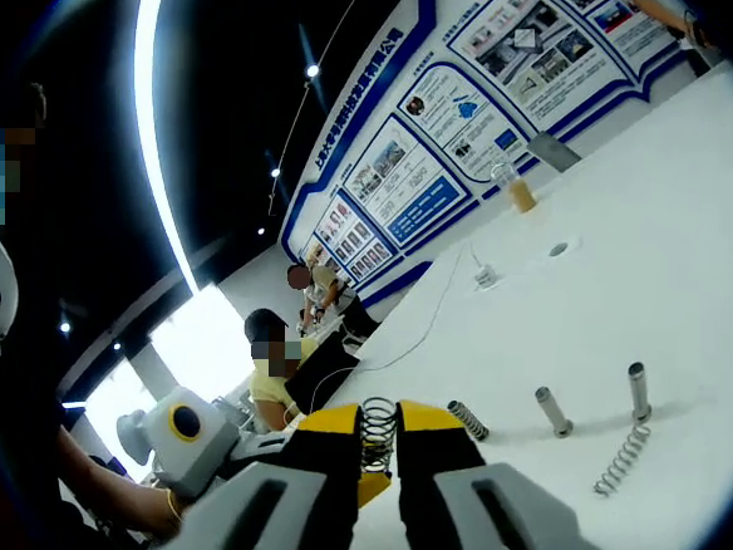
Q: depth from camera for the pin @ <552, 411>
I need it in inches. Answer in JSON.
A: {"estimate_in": 5.3}
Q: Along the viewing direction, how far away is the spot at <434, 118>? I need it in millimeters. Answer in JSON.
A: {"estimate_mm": 1915}
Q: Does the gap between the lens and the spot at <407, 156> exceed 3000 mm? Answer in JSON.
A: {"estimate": false}
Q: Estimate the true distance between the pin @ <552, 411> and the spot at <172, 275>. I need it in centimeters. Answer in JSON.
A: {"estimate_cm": 457.2}
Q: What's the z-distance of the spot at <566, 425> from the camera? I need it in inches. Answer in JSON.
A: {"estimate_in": 5.3}
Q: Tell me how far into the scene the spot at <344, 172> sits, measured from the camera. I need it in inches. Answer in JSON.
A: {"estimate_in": 115.5}
